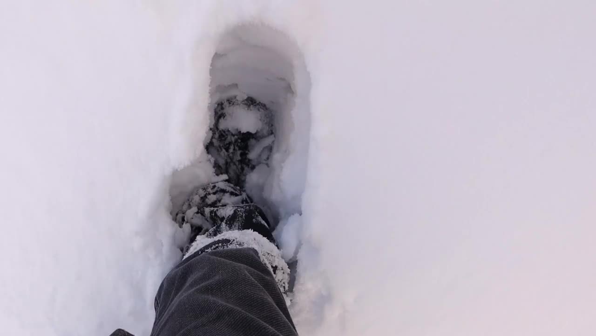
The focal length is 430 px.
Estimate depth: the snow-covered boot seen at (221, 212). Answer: 66.1 cm
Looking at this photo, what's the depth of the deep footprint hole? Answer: 70.6 cm
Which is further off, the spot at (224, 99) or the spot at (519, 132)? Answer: the spot at (224, 99)
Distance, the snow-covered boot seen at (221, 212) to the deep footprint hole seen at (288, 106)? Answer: 20.2 cm
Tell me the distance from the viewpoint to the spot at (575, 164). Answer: 51.3 cm
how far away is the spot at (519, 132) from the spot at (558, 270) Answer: 17.6 cm
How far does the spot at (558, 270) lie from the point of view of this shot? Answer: 52.6 cm
